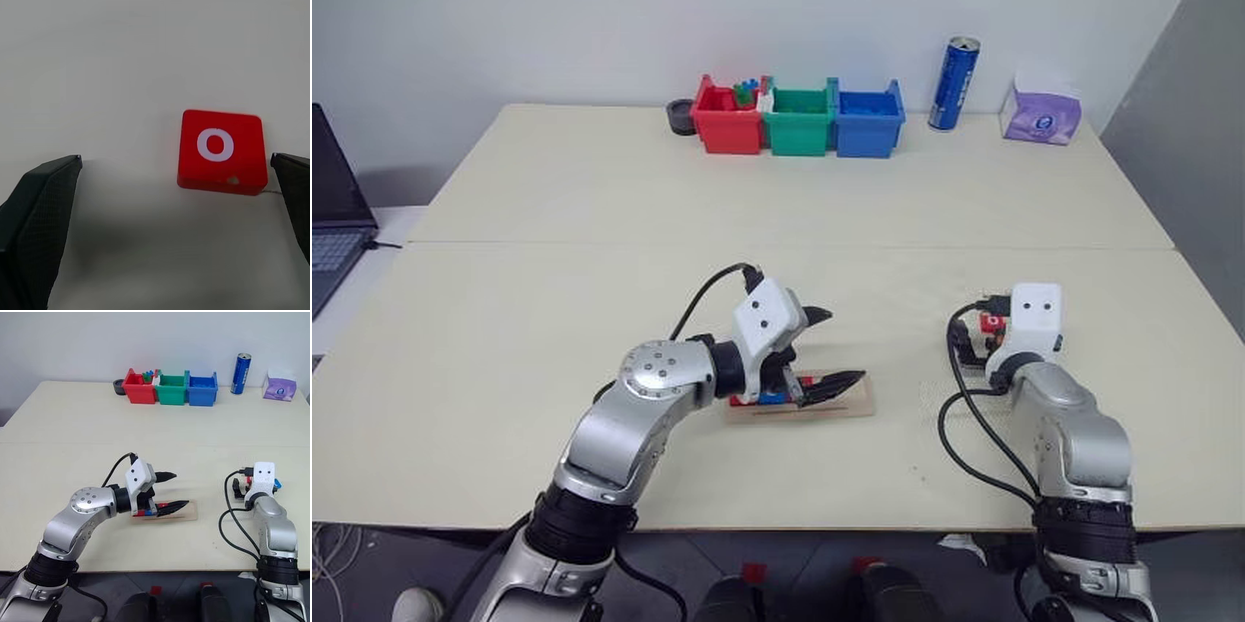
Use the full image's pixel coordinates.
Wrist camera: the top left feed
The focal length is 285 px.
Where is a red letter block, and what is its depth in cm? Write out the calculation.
Position in the image: (222, 151)
Opposite edges: (180, 148), (265, 156)
Apparent size = sqrt((265 - 180)**2 + (156 - 148)**2) = 85 px
Actual size ~ 3.1 cm
Depth = focal length * actual size / apparent size = 285 * 3.1 / 85 = 10.4 cm
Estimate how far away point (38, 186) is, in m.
0.07
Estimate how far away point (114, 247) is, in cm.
9.6
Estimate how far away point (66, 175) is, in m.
0.09
